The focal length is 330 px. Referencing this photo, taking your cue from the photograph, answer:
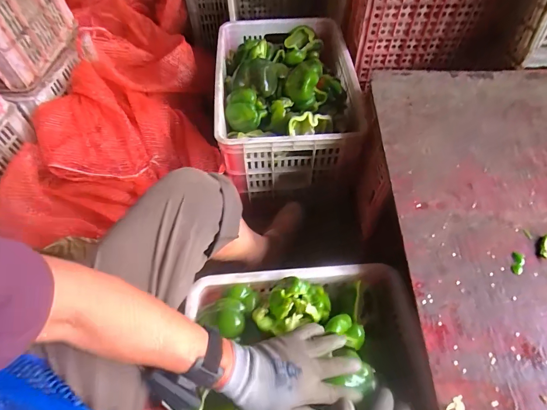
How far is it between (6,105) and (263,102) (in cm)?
64.1

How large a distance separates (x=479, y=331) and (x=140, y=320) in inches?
16.75

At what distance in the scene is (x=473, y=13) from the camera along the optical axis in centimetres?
82.4

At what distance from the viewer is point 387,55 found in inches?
36.15

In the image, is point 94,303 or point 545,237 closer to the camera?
point 94,303

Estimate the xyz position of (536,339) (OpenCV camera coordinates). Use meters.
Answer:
(0.344, 0.177, 0.431)

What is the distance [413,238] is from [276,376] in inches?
11.31

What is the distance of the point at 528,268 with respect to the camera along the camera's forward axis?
19.26 inches

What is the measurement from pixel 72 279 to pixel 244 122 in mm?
609

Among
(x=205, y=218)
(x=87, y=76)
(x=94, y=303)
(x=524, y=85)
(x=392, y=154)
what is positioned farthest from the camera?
(x=87, y=76)

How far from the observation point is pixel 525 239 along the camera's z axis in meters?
0.515

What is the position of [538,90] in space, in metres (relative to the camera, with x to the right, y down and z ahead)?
(0.565, -0.245, 0.704)

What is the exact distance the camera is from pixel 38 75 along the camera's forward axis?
894 millimetres

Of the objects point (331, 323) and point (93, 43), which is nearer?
point (331, 323)

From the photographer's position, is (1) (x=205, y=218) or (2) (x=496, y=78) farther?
(2) (x=496, y=78)

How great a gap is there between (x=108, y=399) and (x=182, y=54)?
0.956m

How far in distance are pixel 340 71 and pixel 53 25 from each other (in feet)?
2.848

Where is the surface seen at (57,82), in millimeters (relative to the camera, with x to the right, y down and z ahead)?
(-635, -360, 971)

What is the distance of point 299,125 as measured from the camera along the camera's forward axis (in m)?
0.784

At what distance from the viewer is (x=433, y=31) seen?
85.9 cm

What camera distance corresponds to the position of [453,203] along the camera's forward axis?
21.85 inches

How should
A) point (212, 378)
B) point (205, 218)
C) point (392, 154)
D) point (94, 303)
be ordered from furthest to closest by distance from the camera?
point (392, 154) → point (205, 218) → point (212, 378) → point (94, 303)

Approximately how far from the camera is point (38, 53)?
92.5 centimetres
